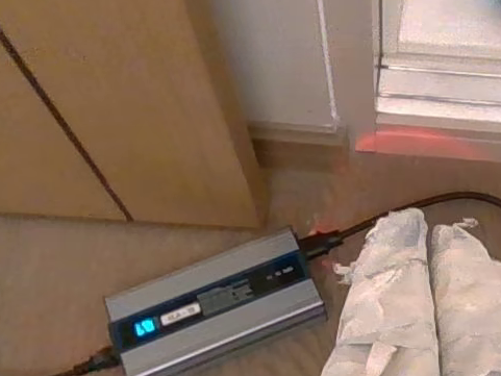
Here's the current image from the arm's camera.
Edge to edge, the grey power box spans 4.2 in.
The longest visible dimension of the grey power box is 8.5 in.
From the viewpoint of this photo, the grey power box is 28.5 in away.
